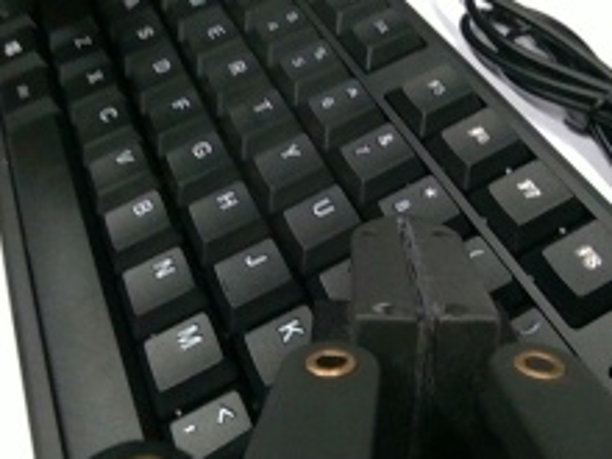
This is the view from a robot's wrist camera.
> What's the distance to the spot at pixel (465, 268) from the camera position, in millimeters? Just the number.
84
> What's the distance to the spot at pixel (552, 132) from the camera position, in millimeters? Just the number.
162
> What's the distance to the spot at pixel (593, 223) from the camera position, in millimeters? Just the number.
119
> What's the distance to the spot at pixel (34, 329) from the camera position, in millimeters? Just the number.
140
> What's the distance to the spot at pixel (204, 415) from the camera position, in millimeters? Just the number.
116
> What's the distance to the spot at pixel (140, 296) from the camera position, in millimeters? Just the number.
134
